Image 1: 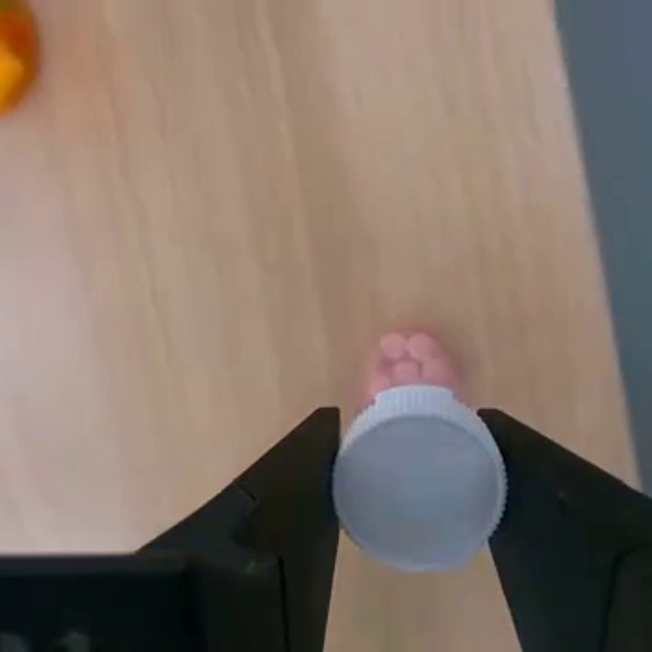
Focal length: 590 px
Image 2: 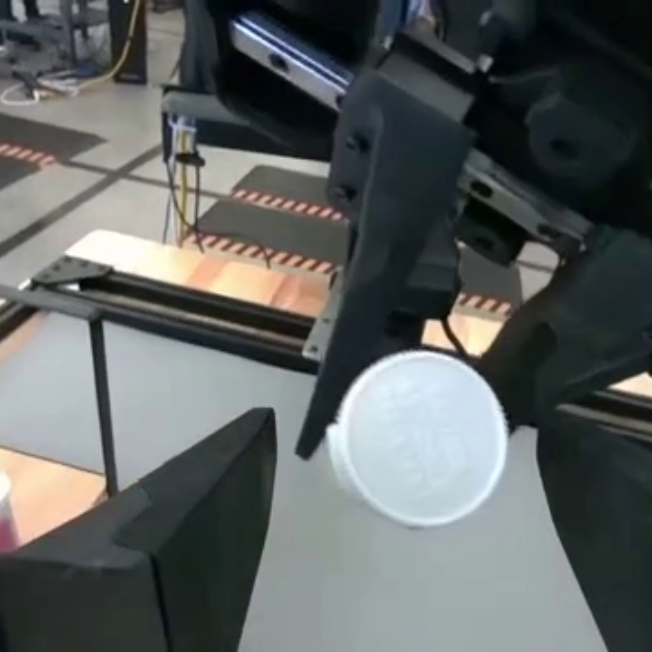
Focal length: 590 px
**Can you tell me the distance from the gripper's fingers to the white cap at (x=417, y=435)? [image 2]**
1.7 centimetres from the fingertips.

